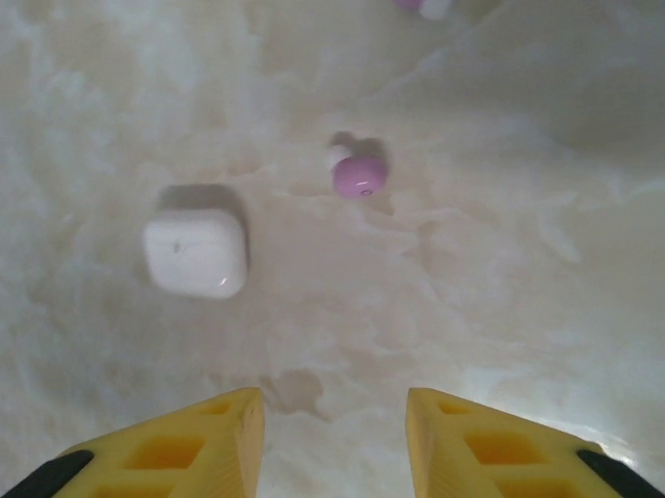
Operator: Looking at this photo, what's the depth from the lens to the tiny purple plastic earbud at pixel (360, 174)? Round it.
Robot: 16 cm.
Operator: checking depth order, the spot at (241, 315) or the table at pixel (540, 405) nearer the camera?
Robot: The table at pixel (540, 405).
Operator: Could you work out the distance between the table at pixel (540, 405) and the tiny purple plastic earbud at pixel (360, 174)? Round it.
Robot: 11 cm.
